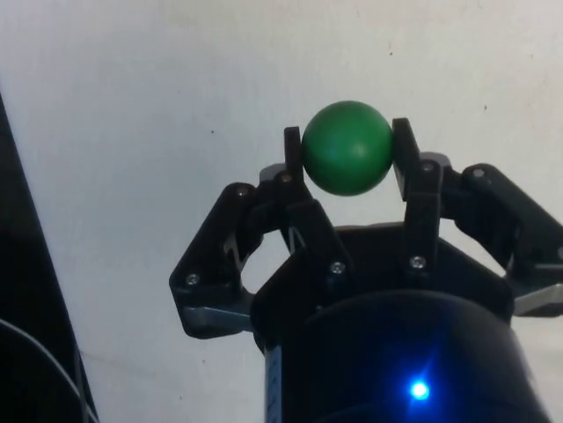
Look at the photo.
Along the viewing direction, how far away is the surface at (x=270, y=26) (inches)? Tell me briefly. Roughly 17.0 in.
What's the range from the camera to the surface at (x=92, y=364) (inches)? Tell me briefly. Depth: 27.4 in.
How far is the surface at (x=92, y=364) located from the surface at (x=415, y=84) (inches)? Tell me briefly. roughly 20.7 in
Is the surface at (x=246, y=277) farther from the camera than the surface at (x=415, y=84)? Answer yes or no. Yes
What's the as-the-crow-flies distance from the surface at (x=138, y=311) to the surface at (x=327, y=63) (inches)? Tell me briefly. roughly 14.4 in
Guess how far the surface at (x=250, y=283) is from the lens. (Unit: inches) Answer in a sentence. The camera is 23.5 in from the surface at (x=250, y=283).
